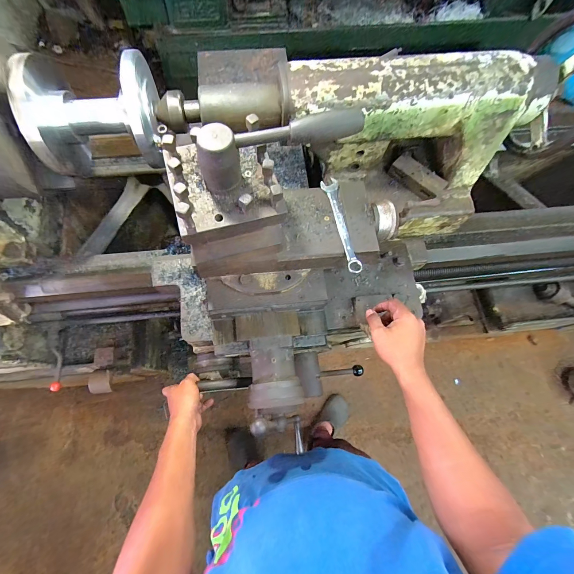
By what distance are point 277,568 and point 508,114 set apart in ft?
2.383

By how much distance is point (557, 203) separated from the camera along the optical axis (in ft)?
3.373

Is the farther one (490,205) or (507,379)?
(507,379)

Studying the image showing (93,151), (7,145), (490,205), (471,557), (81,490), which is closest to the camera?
(471,557)

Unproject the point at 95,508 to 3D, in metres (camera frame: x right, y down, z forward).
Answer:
(-0.864, 0.997, 1.199)

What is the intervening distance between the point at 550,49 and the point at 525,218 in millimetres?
331

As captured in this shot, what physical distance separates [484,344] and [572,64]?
1447 millimetres

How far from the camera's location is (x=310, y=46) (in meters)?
1.668

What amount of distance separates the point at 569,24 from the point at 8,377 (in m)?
1.621

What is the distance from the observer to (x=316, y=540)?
29.1 cm

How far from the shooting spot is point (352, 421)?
144.3cm

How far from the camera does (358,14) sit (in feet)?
6.020

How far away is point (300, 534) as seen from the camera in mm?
303

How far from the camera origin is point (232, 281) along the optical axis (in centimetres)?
52.0

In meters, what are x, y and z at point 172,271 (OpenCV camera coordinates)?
(-0.239, -0.029, 0.588)

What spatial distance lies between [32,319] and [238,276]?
692mm

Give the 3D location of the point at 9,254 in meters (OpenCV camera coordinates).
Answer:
(-0.595, -0.067, 0.589)

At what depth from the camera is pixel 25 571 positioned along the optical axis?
3.759 ft

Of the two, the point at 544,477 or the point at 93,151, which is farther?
the point at 544,477

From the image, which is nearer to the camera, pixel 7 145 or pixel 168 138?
pixel 168 138

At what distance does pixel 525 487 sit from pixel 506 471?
0.083 meters

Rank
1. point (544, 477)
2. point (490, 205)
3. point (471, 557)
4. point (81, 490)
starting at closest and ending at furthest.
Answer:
point (471, 557) → point (490, 205) → point (81, 490) → point (544, 477)

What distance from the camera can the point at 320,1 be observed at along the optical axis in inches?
69.20
